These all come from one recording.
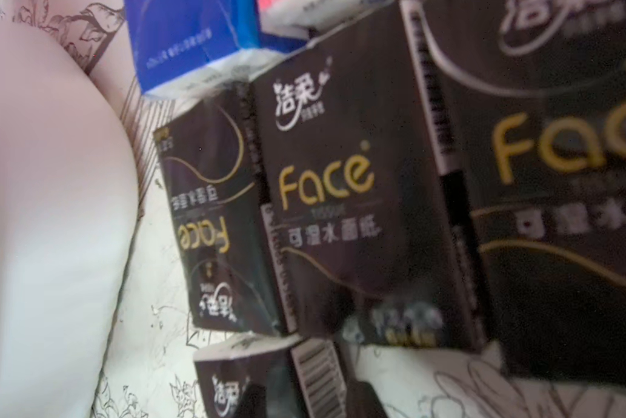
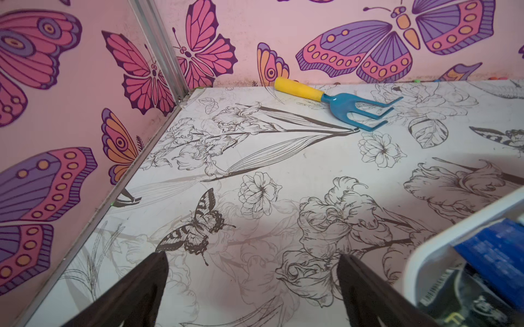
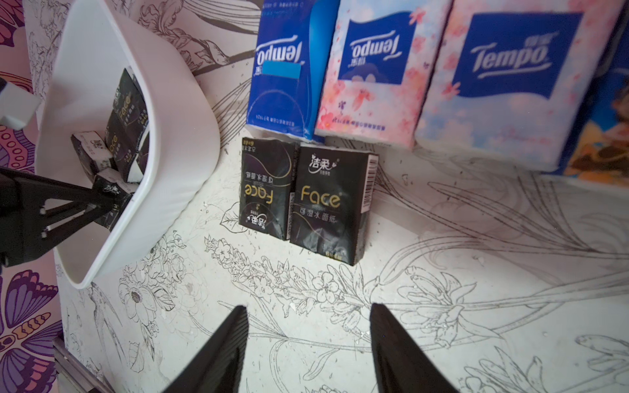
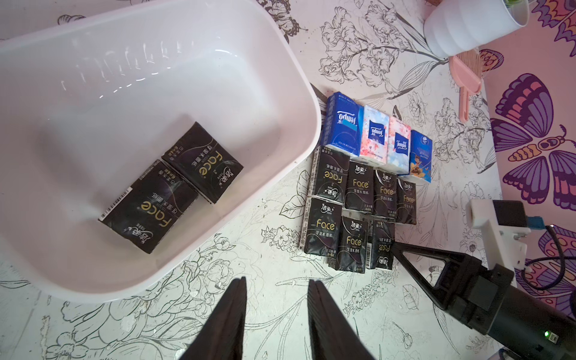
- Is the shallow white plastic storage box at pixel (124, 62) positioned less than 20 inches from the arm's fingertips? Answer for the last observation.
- Yes
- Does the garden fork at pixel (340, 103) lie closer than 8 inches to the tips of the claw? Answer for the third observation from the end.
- No
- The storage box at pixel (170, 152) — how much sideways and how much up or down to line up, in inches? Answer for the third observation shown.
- Shift it 3.8 inches left and 1.7 inches up.
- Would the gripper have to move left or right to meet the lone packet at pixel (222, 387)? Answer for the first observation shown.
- Left!
